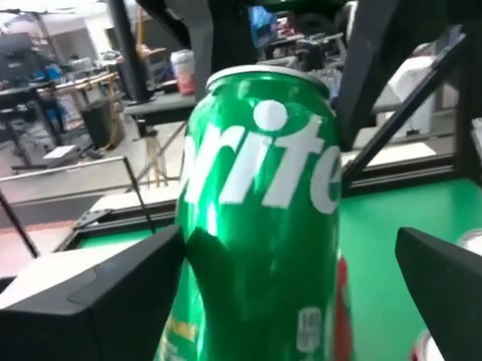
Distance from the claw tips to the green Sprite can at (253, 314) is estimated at 27 mm.
